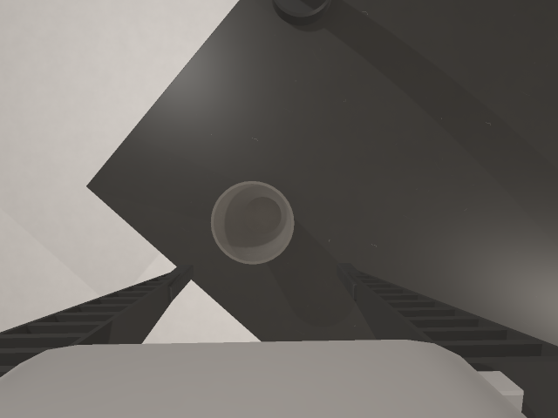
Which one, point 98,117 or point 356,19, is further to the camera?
point 98,117

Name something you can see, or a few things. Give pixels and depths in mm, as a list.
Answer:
- cup [252, 222]: 362 mm

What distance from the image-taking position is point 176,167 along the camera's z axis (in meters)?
0.366

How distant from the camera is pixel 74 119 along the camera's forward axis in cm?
106.9

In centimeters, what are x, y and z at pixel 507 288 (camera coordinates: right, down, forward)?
(34.7, 12.1, 35.8)

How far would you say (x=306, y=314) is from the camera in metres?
0.370

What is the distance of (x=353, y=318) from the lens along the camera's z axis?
0.368 metres

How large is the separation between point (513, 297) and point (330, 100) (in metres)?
0.408

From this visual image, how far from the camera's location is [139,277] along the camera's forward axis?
3.589 feet

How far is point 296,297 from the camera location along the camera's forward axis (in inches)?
14.55

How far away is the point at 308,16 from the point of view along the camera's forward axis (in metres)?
0.332

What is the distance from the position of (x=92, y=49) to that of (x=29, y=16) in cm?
32.3

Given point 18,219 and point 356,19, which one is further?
point 18,219

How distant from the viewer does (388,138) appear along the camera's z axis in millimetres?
353

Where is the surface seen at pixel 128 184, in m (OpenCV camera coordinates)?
(-0.236, -0.039, 0.370)

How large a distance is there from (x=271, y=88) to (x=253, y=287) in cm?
30.8

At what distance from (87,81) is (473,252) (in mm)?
1495
